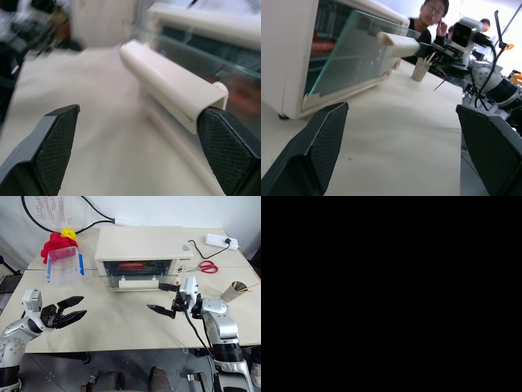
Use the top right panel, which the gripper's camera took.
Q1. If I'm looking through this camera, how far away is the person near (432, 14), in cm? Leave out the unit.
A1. 96.0

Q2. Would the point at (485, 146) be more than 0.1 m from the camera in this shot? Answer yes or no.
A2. no

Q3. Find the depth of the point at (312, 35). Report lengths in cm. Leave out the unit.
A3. 18.0

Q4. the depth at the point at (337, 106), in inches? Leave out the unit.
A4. 3.4

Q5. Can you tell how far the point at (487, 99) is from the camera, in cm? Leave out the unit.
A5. 40.9

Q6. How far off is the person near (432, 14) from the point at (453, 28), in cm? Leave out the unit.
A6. 74.1

